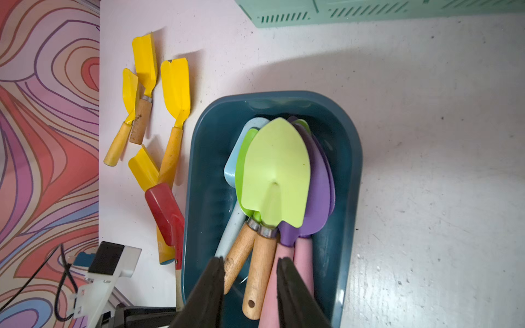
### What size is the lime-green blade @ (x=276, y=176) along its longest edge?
Maybe 4.0 inches.

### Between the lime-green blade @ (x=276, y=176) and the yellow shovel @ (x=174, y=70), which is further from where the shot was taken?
the yellow shovel

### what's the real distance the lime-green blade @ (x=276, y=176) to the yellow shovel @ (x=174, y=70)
9.5 inches or so.

